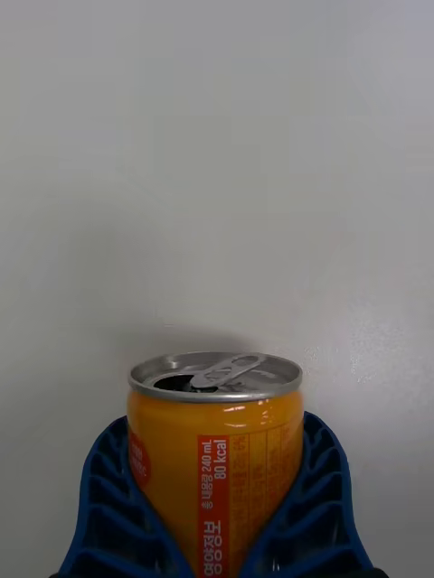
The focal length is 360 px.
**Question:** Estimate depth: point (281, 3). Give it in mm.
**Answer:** 164 millimetres

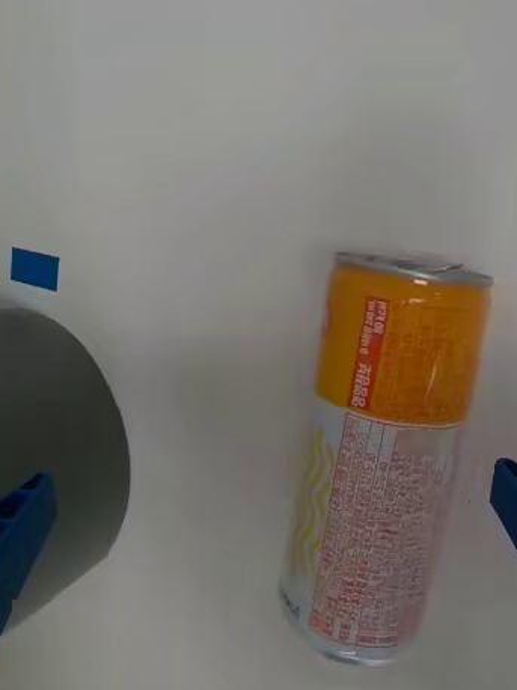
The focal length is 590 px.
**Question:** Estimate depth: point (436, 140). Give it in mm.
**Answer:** 209 millimetres

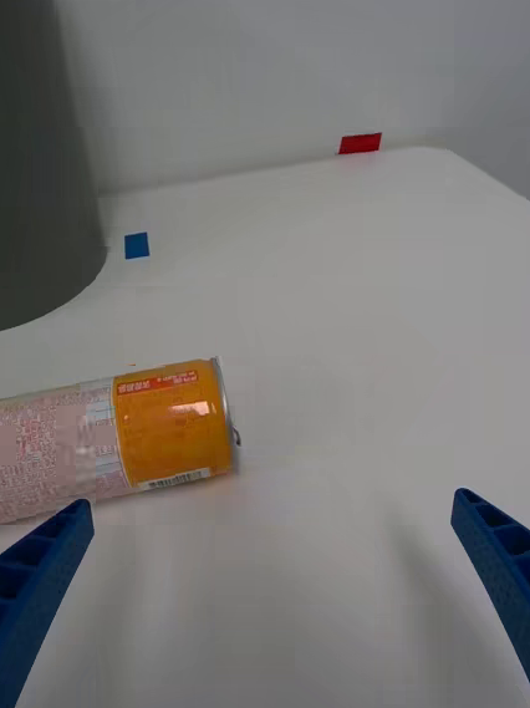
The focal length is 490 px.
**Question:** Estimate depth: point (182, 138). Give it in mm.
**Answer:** 462 millimetres

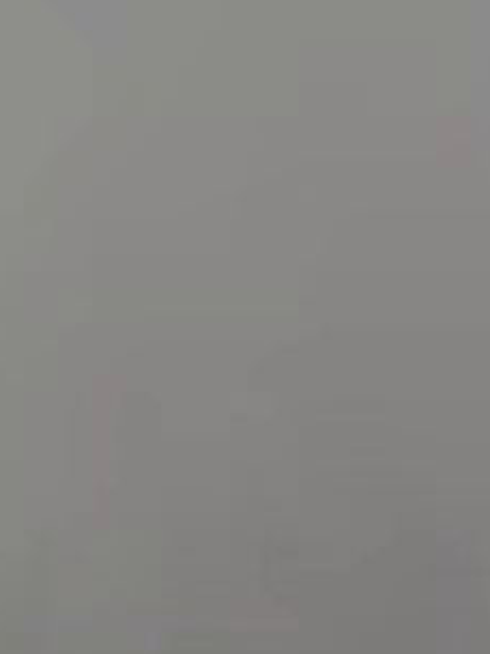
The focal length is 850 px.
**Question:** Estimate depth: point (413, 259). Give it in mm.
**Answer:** 263 millimetres

